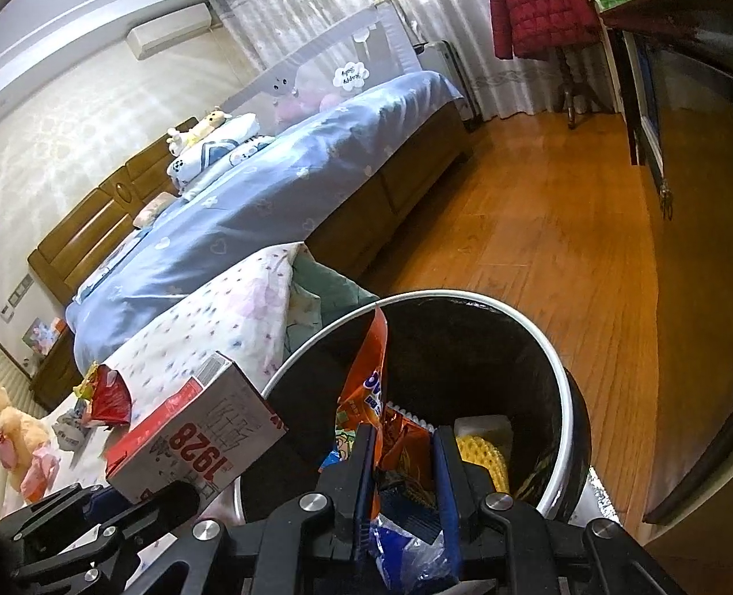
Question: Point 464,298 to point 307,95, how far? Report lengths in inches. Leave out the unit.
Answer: 83.8

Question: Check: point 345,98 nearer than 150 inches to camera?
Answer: Yes

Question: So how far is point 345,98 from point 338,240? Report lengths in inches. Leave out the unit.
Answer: 49.2

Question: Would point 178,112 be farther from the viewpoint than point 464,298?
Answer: Yes

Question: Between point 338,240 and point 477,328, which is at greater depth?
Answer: point 338,240

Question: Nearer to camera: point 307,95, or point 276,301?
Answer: point 276,301

